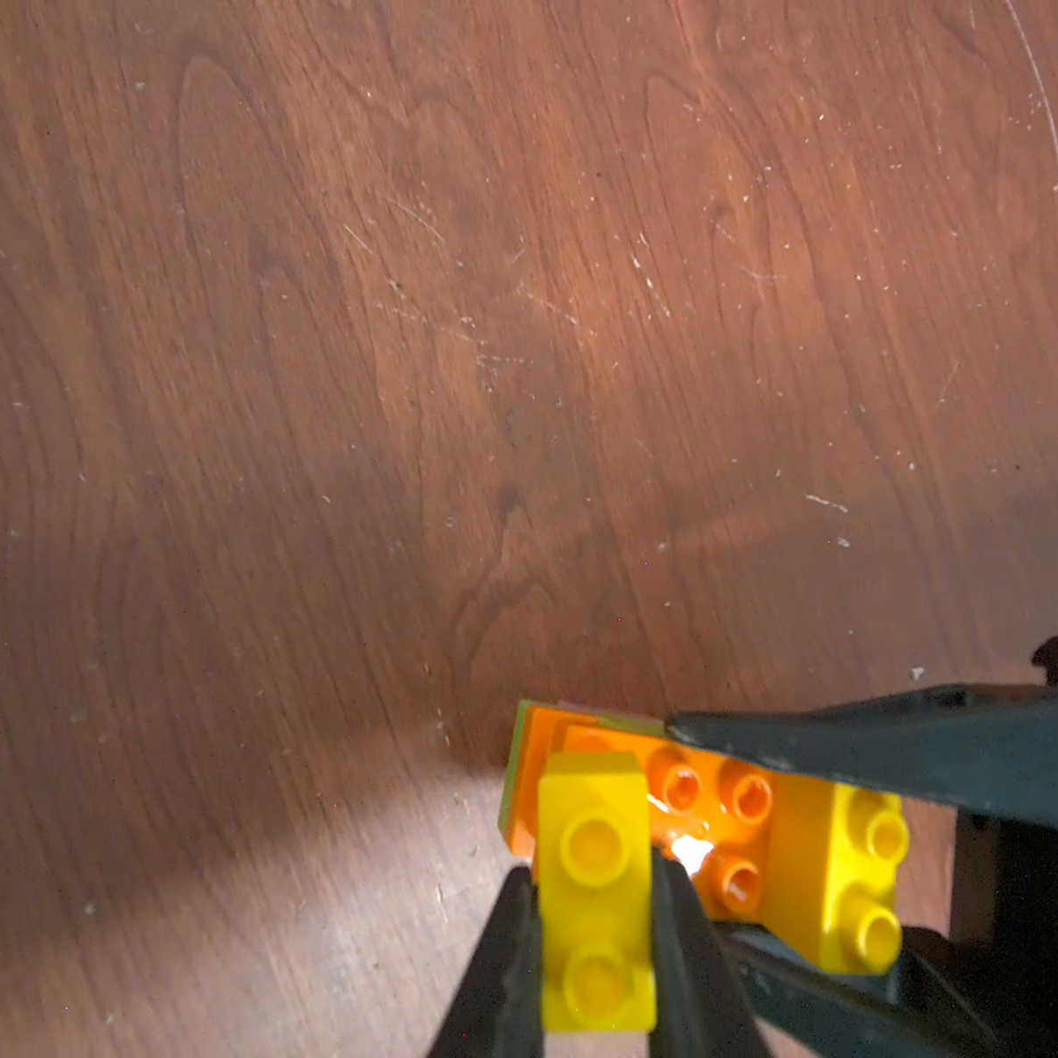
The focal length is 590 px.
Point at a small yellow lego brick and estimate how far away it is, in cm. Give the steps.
Position in the image: (590, 828)
Opposite edges: (539, 894), (651, 889)
Size in pixels = sqrt((651 - 539)**2 + (894 - 889)**2) = 112 px
True size ~ 1.4 cm
Distance = focal length * true size / size in pixels = 590 * 1.4 / 112 = 7.4 cm
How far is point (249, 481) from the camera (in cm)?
16.1
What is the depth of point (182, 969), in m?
0.145
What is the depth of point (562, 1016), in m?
0.063
